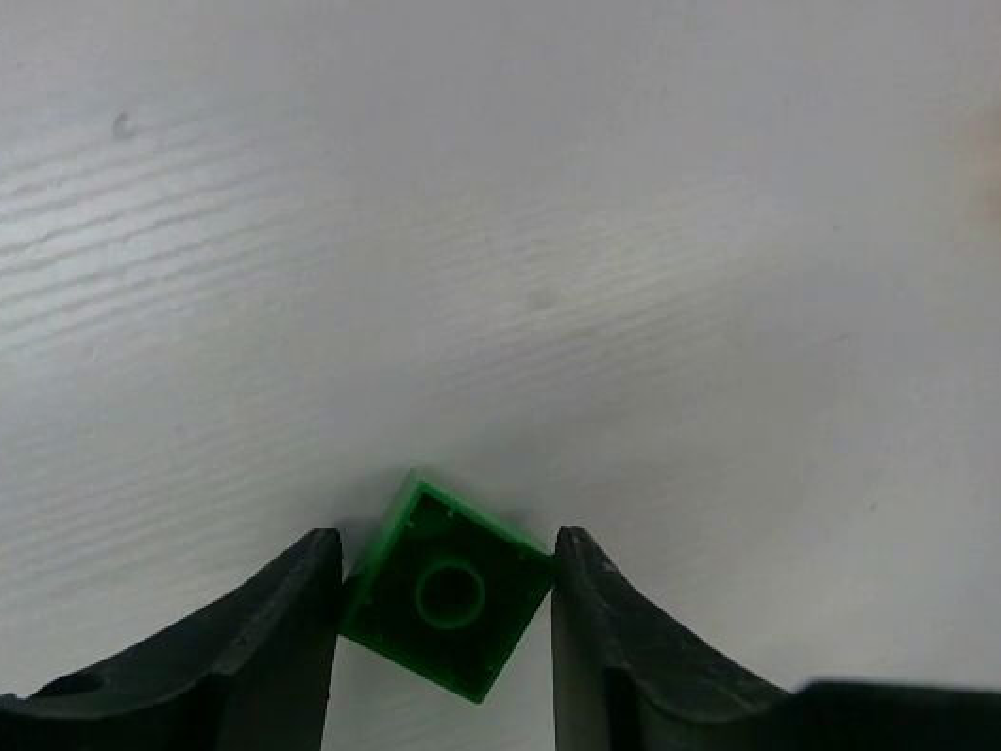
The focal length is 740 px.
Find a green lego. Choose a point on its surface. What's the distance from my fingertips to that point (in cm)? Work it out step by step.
Where the fingertips would meet: pixel (435, 548), depth ≈ 14.9 cm
Green lego: pixel (446, 585), depth ≈ 14.3 cm
Forward = object depth - fingertip depth = 14.3 - 14.9 = -0.6 cm
Right of the fingertips ≈ 0.2 cm
Down from the fingertips ≈ 0.7 cm
Straight-line distance = sqrt(forward^2 + right^2 + down^2) = sqrt((-0.6)^2 + 0.2^2 + 0.7^2) = 0.9 cm
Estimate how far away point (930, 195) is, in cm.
15.5
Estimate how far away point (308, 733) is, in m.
0.123
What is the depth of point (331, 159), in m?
0.136
